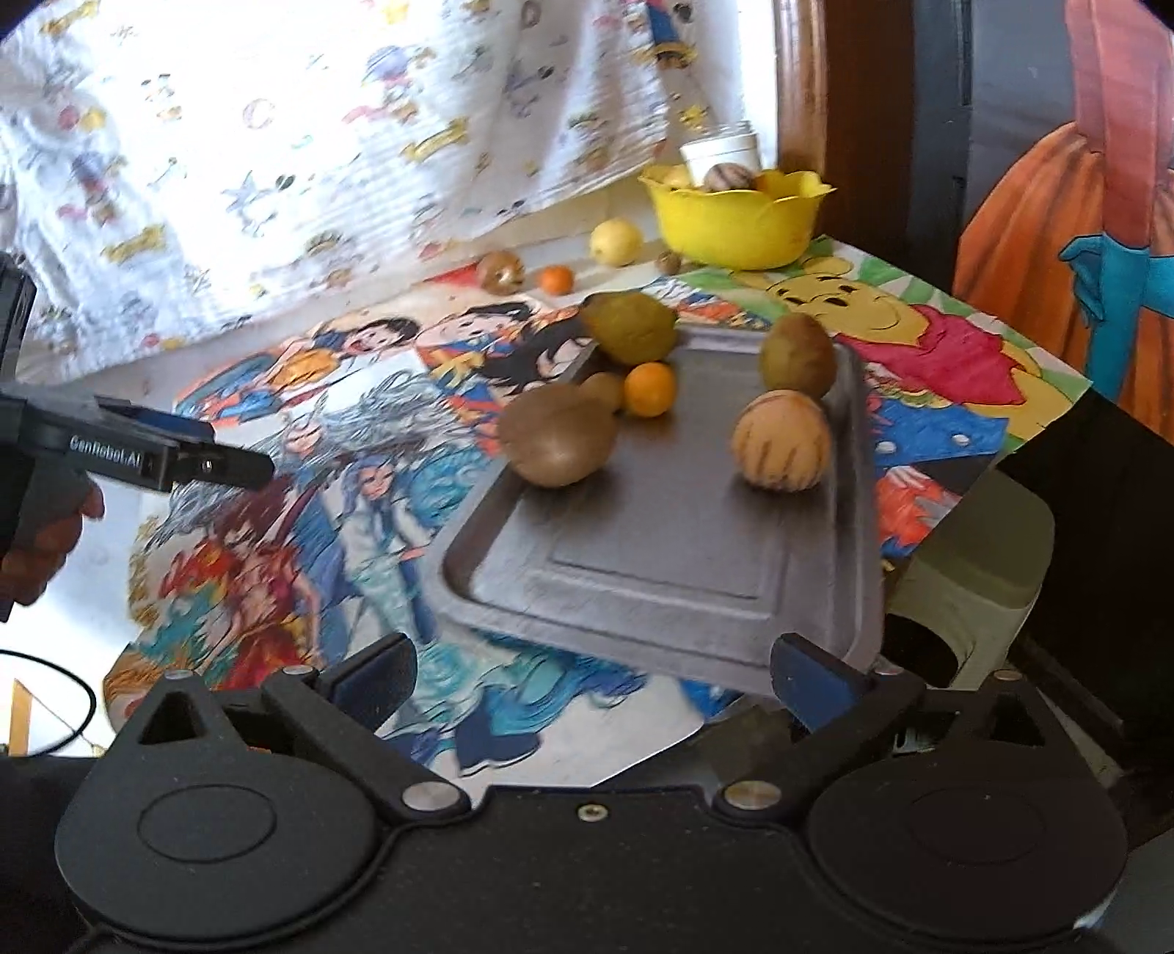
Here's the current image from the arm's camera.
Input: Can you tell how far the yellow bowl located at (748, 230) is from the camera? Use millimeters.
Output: 475
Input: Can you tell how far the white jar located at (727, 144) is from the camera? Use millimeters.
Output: 447
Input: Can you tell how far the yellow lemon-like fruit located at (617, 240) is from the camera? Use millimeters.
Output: 542
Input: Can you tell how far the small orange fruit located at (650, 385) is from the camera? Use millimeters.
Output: 330
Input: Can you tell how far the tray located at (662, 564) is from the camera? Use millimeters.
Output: 252
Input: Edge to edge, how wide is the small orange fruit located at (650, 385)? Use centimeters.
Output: 3.2
